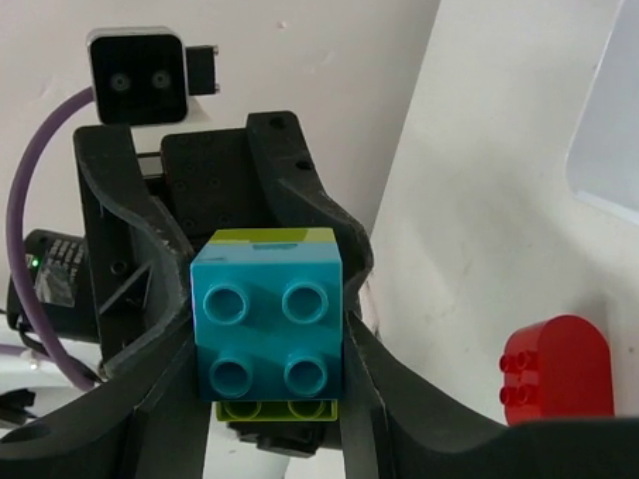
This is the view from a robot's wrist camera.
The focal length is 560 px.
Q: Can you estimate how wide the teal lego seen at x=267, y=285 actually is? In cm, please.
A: Approx. 3.2 centimeters
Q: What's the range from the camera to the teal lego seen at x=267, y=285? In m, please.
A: Approx. 0.118 meters
